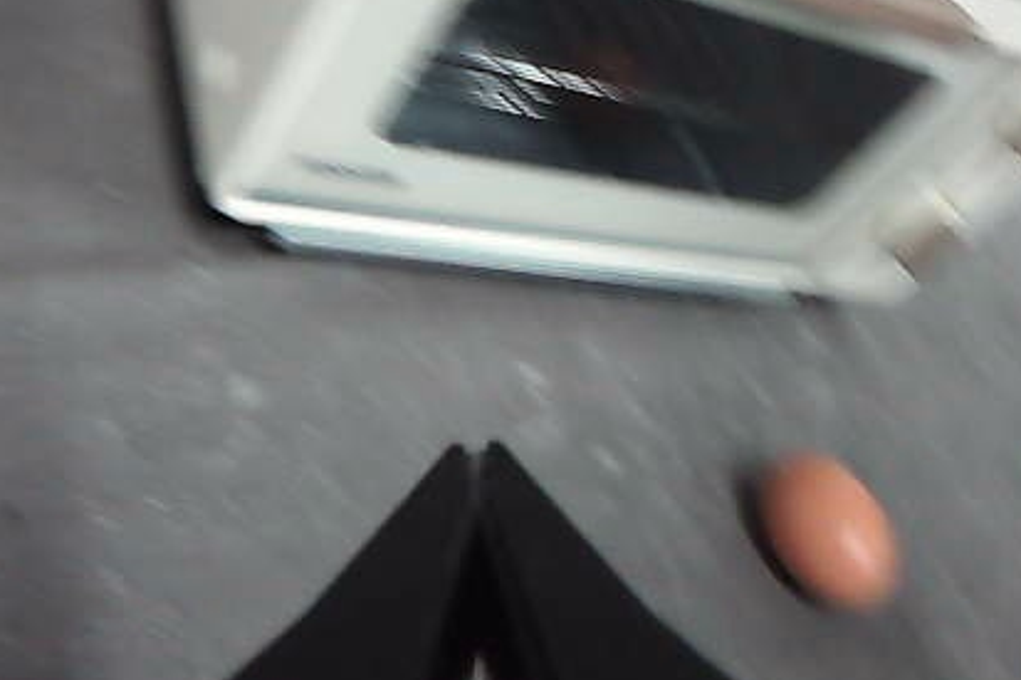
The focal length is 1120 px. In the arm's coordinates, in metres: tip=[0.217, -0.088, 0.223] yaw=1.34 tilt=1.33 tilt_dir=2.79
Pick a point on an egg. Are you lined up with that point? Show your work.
Egg: at (829, 532)
Going straight down, the gripper lands: below the image
Offset right in the image ≈ 0.228 m
Offset up in the image ≈ 0.189 m
Image right, in the arm's axes = (cos(yaw), sin(yaw)) = (cos(1.34), sin(1.34)) = (0.229, 0.973)
Image up, in the arm's axes = (-sin(yaw), cos(yaw)) = (-0.973, 0.229)
Move = offset right × image right + offset up × image up = 0.228 × (0.229, 0.973) + 0.189 × (-0.973, 0.229) = (-0.132, 0.265) m
New position = tip + move = (0.217, -0.088) + (-0.132, 0.265) = (0.085, 0.177) m
Length of the move = √((-0.132)² + 0.265²) = 0.296 m
Lined up (within 0.02 m)? 0.296 ≥ 0.02, so no
